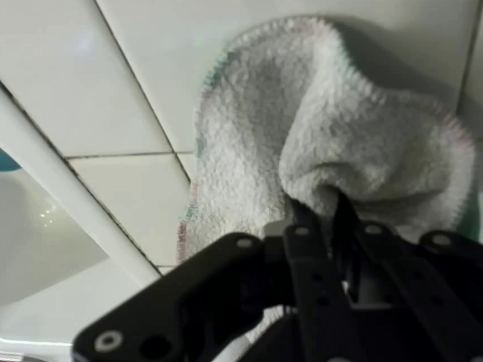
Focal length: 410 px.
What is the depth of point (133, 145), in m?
0.185
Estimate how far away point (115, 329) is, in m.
0.086
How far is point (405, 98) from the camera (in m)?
0.134
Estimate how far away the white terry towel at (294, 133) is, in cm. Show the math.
Actual size ≈ 9.4 cm
Opposite edges: (195, 143), (457, 118)
Size in the image = √((457 − 195)² + (143 − 118)²) = 263 px
Depth = focal length × actual size ÷ size in the image = 410 × 9.4 ÷ 263 = 14.7 cm
